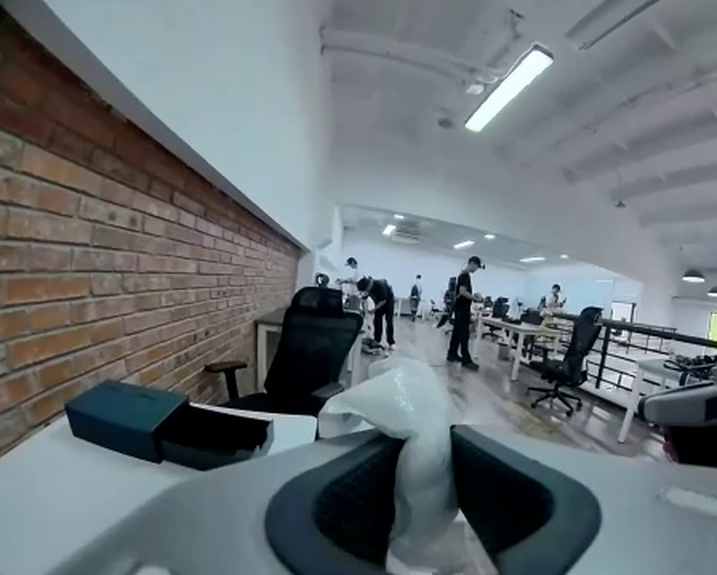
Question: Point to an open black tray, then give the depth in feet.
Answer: 231,433, 1.4 ft

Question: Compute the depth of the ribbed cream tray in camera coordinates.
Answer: This image doesn't seem to have a ribbed cream tray in it.

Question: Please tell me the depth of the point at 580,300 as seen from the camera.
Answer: 10.9 ft

